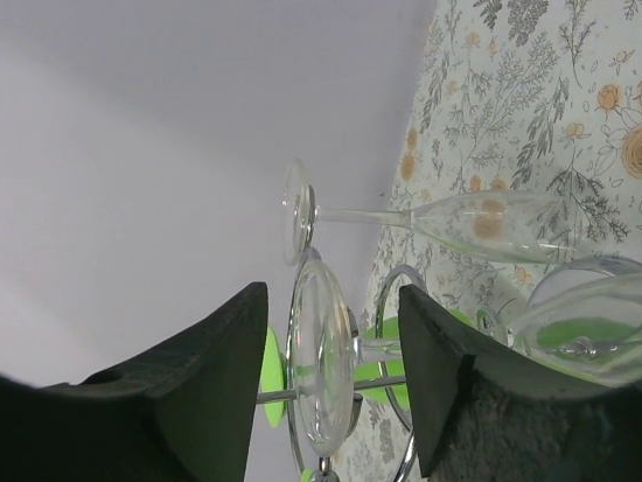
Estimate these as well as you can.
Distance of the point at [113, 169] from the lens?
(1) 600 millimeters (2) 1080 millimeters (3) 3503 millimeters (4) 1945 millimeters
1
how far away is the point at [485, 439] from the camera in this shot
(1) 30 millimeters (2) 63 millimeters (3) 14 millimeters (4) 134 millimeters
2
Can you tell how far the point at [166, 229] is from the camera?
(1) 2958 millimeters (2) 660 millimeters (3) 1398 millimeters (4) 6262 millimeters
2
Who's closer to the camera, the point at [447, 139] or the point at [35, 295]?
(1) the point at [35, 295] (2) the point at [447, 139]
2
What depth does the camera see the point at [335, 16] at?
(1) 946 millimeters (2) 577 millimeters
2
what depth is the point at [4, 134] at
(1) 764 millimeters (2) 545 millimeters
2
